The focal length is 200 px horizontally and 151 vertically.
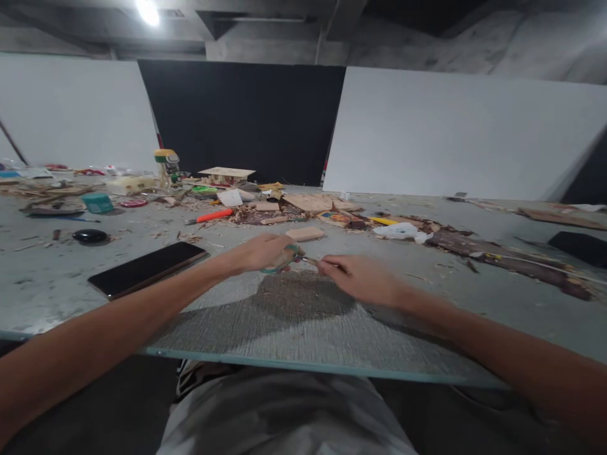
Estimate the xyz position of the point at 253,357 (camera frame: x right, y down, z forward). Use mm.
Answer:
(-53, 183, 208)

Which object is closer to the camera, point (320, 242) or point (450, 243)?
point (320, 242)

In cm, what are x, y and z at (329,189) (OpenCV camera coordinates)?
(19.8, -40.5, 162.9)

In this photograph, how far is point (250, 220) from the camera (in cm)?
55.1

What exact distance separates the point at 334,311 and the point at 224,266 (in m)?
0.173

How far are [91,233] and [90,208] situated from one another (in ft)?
0.634

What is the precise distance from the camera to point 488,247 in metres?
0.540

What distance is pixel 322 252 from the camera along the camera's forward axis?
0.426 m

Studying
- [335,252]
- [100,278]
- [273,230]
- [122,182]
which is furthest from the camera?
[122,182]

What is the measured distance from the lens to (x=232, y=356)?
207mm

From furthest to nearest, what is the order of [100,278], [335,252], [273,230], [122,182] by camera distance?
[122,182] > [273,230] > [335,252] > [100,278]

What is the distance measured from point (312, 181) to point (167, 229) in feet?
4.235

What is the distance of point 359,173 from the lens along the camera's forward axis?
67.29 inches

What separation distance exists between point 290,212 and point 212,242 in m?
0.293

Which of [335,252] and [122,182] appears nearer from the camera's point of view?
[335,252]

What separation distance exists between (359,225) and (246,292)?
1.291 feet

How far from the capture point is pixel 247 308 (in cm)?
26.7

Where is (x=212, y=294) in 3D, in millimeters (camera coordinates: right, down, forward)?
(-133, 131, 279)

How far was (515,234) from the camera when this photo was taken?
66.1cm

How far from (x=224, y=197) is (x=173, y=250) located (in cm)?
34.2

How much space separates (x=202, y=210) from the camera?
0.592m

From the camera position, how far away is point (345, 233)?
0.539m
